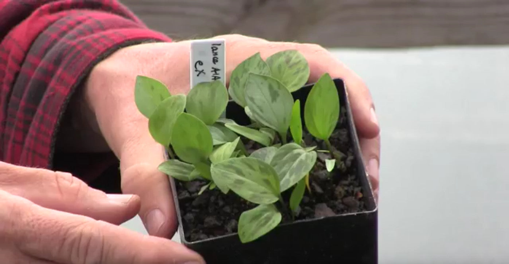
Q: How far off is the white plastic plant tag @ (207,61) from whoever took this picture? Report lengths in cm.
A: 41.6cm
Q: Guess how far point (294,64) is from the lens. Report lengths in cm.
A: 42.4cm
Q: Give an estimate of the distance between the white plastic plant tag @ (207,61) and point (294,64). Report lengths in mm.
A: 42mm
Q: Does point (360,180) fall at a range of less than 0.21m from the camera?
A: no
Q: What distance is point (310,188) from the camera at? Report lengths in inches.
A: 15.3in
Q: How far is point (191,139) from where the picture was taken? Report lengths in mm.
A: 376mm
